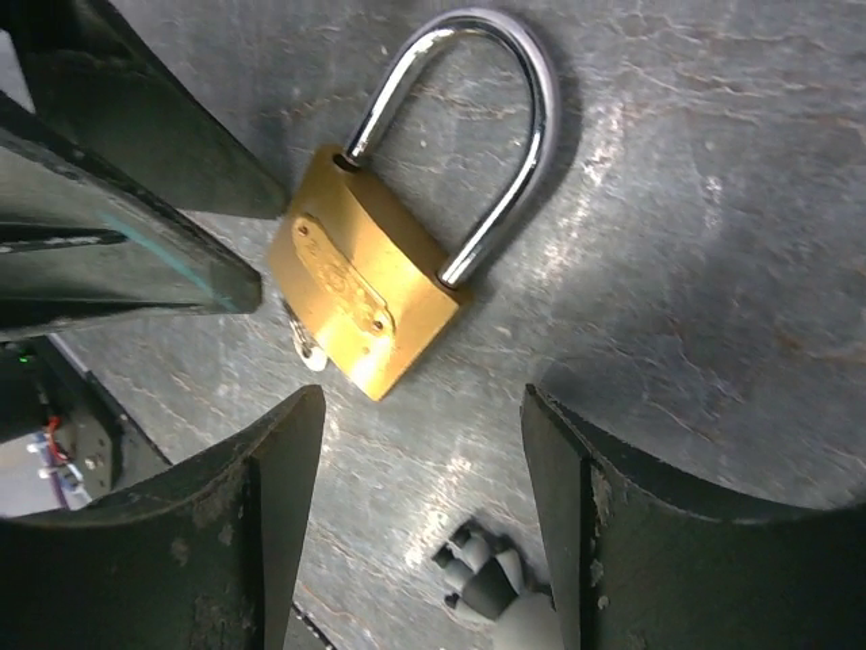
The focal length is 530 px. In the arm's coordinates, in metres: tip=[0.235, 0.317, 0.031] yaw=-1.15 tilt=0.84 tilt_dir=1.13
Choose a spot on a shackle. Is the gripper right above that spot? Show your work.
Shackle: at (489, 23)
Spot straight below the gripper: (464, 377)
Gap right in the picture ≈ 0.010 m
Gap up in the picture ≈ 0.098 m
Picture right, in the arm's axes = (cos(yaw), sin(yaw)) = (cos(-1.15), sin(-1.15)) = (0.408, -0.913)
Picture up, in the arm's axes = (-sin(yaw), cos(yaw)) = (0.913, 0.408)
Move = gap right × picture right + gap up × picture up = 0.010 × (0.408, -0.913) + 0.098 × (0.913, 0.408) = (0.094, 0.031) m
New position = tip + move = (0.235, 0.317) + (0.094, 0.031) = (0.329, 0.348) m
Length of the move = √(0.094² + 0.031²) = 0.099 m
Lined up (within 0.02 m)? 0.099 ≥ 0.02, so no
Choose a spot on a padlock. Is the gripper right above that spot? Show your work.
Padlock: at (366, 278)
Spot straight below the gripper: (464, 377)
Gap right in the picture ≈ -0.024 m
Gap up in the picture ≈ 0.033 m
Picture right, in the arm's axes = (cos(yaw), sin(yaw)) = (cos(-1.15), sin(-1.15)) = (0.408, -0.913)
Picture up, in the arm's axes = (-sin(yaw), cos(yaw)) = (0.913, 0.408)
Move = gap right × picture right + gap up × picture up = -0.024 × (0.408, -0.913) + 0.033 × (0.913, 0.408) = (0.020, 0.035) m
New position = tip + move = (0.235, 0.317) + (0.020, 0.035) = (0.255, 0.352) m
Length of the move = √(0.020² + 0.035²) = 0.040 m
Lined up (within 0.02 m)? 0.040 ≥ 0.02, so no
